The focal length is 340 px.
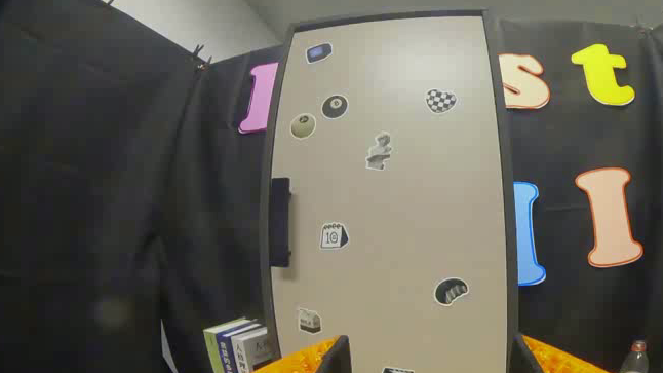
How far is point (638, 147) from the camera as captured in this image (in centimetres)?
73.1

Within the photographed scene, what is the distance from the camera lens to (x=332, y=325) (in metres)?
0.488

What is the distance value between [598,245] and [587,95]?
1.976 feet

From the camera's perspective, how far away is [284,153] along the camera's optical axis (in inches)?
22.35

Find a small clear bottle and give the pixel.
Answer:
[634, 364]

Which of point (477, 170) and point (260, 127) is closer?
point (477, 170)

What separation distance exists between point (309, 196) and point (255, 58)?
110.2 centimetres

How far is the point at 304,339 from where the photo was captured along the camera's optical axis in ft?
1.643

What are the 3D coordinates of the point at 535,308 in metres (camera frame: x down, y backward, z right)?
(0.416, -0.789, 0.574)

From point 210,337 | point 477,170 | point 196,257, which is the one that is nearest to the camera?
point 477,170

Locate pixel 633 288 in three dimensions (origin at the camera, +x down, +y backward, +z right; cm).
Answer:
(34.8, -64.8, 86.5)

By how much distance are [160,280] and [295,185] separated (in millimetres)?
1010

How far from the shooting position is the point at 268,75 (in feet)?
4.149

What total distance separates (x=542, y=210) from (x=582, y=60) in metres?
0.689

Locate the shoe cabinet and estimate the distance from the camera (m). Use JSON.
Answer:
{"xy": [390, 226], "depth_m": 0.481}

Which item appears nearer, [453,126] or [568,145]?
[453,126]

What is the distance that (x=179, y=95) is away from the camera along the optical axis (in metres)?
1.405

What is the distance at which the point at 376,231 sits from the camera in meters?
0.487

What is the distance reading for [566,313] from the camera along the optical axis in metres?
0.744
